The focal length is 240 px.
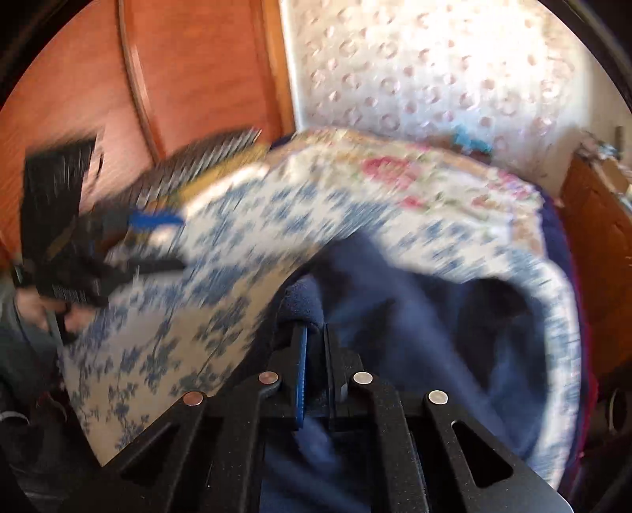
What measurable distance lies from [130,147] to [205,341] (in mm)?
841

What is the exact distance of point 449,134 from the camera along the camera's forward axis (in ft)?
4.876

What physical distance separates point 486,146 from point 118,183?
7.026ft

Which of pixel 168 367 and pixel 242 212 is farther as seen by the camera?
pixel 242 212

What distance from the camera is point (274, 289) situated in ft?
0.782

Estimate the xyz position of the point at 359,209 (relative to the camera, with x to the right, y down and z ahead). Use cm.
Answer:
(6.0, -8.0, 31.5)

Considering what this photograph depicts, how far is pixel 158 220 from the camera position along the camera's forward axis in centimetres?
17.9

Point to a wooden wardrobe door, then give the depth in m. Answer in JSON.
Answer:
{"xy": [178, 79], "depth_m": 0.614}

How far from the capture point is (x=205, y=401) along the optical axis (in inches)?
2.50

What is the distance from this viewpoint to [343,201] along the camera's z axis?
330 mm

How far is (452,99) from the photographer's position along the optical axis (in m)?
1.271

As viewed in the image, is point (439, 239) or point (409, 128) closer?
point (439, 239)

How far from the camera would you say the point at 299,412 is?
2.55 inches

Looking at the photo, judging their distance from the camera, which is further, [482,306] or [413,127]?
[413,127]

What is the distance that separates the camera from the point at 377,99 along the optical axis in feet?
5.232

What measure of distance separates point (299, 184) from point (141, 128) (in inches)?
28.93

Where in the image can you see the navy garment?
(415, 316)

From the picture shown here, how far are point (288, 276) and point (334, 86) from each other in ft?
7.003

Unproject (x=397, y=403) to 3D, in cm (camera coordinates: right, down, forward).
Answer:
(2.6, 4.0, 6.4)
